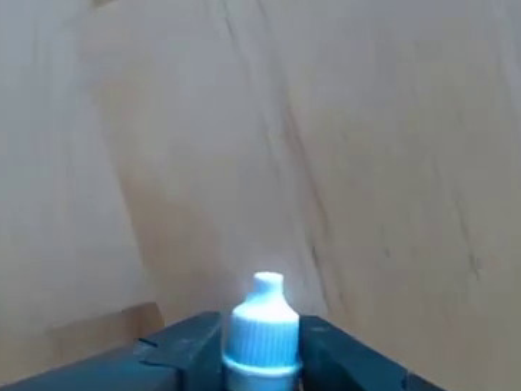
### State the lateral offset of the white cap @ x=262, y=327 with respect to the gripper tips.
left 0.3 cm

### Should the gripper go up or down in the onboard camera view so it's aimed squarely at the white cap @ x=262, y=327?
up

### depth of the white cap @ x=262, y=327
9.0 cm

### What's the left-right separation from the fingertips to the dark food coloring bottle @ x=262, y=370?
left 0.3 cm

